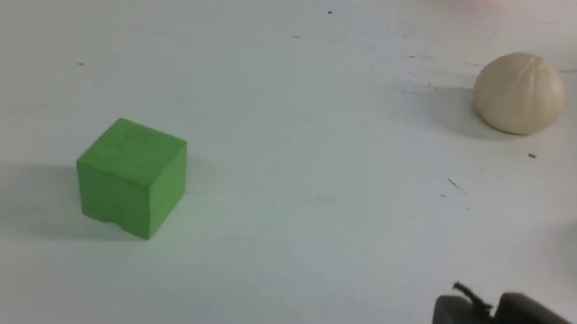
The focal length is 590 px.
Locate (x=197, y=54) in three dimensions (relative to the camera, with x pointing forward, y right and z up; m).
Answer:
(0.375, -0.057, 0.068)

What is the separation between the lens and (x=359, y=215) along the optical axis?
29.1 cm

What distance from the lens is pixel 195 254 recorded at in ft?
0.83

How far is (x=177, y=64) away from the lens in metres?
0.36

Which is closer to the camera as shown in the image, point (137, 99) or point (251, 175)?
point (251, 175)

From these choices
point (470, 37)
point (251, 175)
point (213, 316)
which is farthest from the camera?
point (470, 37)

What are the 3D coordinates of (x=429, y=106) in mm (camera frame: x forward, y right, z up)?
(375, 87, 34)

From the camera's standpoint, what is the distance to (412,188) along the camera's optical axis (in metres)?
0.31

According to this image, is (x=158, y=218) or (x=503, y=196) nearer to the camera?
(x=158, y=218)

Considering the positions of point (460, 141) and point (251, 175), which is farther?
point (460, 141)

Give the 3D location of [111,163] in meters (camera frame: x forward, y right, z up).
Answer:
(0.235, -0.071, 0.000)

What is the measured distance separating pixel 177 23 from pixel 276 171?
0.497ft

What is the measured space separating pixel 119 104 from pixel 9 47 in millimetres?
83

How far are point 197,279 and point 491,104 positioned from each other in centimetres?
20.7

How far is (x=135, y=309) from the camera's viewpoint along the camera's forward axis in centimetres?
22.8

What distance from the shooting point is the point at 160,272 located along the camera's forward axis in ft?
0.80

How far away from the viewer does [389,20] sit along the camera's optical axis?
0.45 meters

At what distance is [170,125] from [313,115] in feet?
0.28

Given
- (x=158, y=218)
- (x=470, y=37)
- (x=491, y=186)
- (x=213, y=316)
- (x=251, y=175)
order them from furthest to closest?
(x=470, y=37)
(x=491, y=186)
(x=251, y=175)
(x=158, y=218)
(x=213, y=316)

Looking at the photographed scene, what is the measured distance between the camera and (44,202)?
261mm

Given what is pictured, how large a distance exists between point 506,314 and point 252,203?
0.610 ft

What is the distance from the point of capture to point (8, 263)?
0.23 m

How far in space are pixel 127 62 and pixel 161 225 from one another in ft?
0.44
